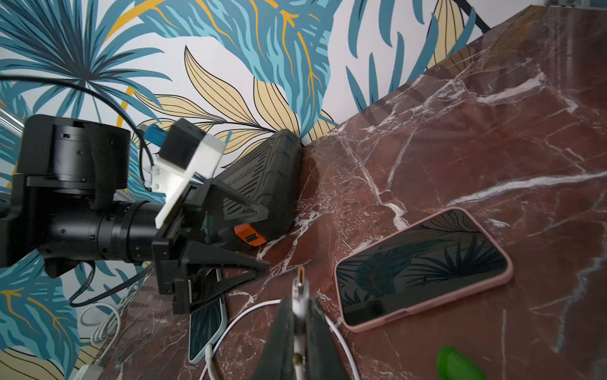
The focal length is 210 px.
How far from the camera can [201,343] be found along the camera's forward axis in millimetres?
324

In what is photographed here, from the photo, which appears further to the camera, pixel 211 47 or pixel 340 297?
pixel 211 47

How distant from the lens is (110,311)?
0.64 m

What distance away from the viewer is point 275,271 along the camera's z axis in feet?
1.11

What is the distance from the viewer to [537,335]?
141 millimetres

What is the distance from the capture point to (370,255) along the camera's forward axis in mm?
242

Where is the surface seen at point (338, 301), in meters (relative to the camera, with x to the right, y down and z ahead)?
(0.045, 0.122, 0.243)

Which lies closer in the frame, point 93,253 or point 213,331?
point 93,253

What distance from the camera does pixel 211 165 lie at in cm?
19.0

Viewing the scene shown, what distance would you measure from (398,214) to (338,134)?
28.1cm

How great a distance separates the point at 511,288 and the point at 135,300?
0.83m

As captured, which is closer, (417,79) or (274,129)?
(417,79)

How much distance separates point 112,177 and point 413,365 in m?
0.31

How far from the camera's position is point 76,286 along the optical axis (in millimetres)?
616

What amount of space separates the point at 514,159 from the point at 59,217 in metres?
0.45

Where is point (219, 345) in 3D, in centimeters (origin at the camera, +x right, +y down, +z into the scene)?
(-11.4, 21.5, 31.0)

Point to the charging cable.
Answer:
[298, 338]

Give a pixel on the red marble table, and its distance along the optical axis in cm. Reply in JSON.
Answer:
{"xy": [476, 131], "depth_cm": 27.1}

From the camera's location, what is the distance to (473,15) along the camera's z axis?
1.322ft
